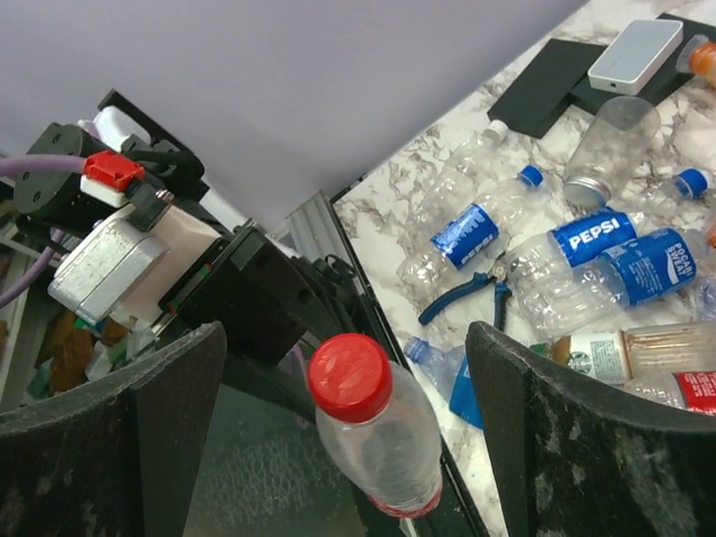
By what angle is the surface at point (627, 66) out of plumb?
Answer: 89 deg
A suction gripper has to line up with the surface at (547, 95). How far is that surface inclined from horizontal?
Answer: 1 deg
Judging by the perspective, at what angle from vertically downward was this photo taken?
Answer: 45 deg
